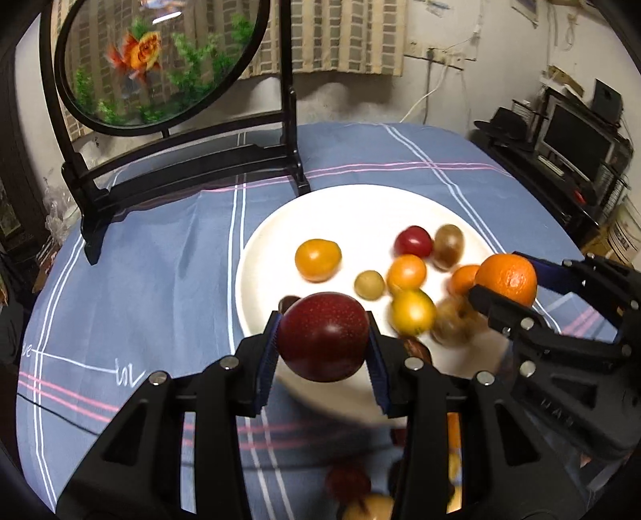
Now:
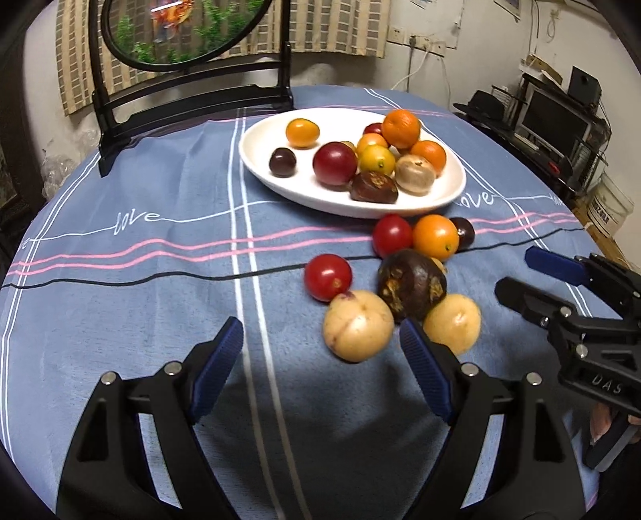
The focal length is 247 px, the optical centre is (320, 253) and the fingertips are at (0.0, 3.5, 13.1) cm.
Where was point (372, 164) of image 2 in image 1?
[408, 326]
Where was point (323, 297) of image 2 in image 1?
[341, 499]
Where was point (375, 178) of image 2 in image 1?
[409, 358]
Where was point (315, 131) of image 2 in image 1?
[335, 258]
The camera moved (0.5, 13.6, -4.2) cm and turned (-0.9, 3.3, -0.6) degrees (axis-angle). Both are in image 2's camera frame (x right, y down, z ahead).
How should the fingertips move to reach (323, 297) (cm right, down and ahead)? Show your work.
Match in image 1: (341, 499)
Lens distortion: too large to triangulate
Depth by eye ≈ 14.3 cm
Right of the camera = (x - centre x) × depth / focal length = (323 - 320) × 14.3 / 247 = 0.2 cm
Down from the camera = (y - centre y) × depth / focal length = (297 - 253) × 14.3 / 247 = 2.5 cm
From the fingertips = (right, down, depth) - fingertips = (0.2, 2.5, 14.3) - (0.0, 3.5, 13.1) = (0.2, -1.0, 1.2) cm
Between the fingers? maybe
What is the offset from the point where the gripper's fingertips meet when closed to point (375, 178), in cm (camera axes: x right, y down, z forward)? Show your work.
Match in image 1: (409, 358)
Lens distortion: too large to triangulate
Depth by eye ≈ 20.3 cm
Right of the camera ≈ 4.8 cm
Down from the camera ≈ -6.6 cm
From the fingertips = (right, down, depth) - fingertips = (4.8, -6.6, 20.3) - (0.0, 3.5, 13.1) = (4.8, -10.1, 7.2) cm
Between the fingers? no
